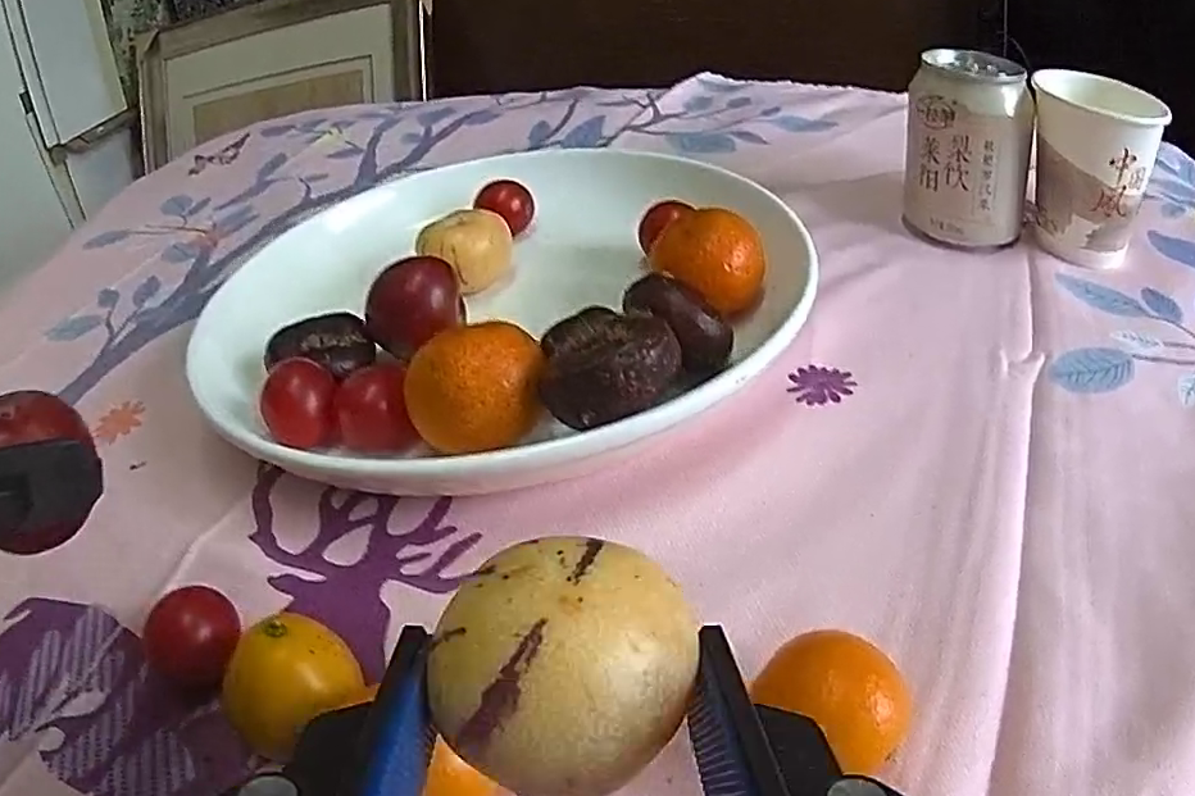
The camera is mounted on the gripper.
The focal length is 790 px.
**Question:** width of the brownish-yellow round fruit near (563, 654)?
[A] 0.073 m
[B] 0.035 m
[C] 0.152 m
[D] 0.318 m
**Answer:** B

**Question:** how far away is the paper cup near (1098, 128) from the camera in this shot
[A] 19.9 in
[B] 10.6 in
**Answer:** B

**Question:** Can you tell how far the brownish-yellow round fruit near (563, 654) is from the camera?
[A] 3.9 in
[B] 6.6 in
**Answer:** A

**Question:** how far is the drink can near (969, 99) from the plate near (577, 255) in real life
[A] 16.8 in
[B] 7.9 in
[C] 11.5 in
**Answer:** B

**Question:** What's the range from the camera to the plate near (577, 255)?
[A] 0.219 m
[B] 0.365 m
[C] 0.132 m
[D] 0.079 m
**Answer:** B

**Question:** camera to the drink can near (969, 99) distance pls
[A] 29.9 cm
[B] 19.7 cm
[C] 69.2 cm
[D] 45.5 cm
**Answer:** A

